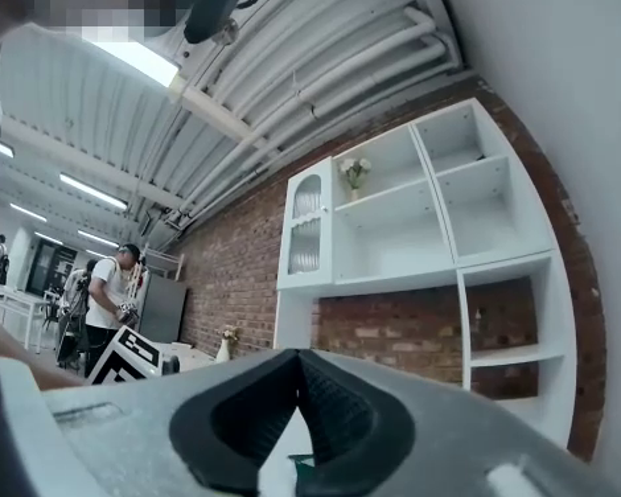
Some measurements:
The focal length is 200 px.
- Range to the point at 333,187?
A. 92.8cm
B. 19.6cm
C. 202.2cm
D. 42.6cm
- A
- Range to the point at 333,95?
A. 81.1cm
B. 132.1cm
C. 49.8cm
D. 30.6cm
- B
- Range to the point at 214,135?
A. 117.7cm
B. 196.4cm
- B
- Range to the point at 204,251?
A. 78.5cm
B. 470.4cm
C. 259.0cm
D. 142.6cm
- C
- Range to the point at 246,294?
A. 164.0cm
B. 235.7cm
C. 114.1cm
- A
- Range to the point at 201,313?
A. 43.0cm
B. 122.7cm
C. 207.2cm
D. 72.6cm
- C
